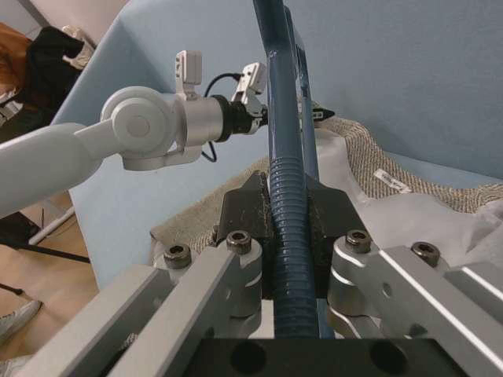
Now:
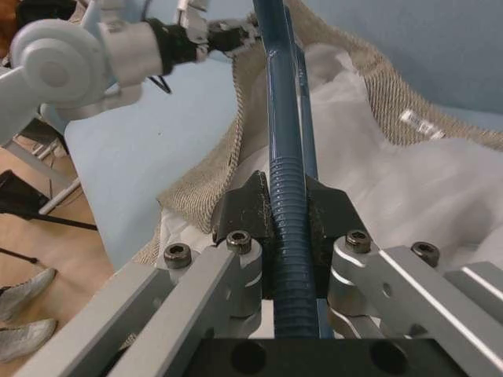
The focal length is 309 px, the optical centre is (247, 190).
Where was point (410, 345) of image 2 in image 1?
on the gripper
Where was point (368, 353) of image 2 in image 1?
on the gripper
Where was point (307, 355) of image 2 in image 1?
on the gripper
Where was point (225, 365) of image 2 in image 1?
on the gripper
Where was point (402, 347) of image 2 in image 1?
on the gripper
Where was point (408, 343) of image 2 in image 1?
on the gripper
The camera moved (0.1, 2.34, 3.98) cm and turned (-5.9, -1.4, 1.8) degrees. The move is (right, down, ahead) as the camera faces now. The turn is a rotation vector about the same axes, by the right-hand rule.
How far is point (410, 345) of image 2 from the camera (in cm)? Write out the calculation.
Match in image 1: it moves with the camera, so can't triangulate
Depth ≈ 7.5 cm
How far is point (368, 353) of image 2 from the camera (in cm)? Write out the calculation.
Match in image 1: it moves with the camera, so can't triangulate
Depth ≈ 7.3 cm
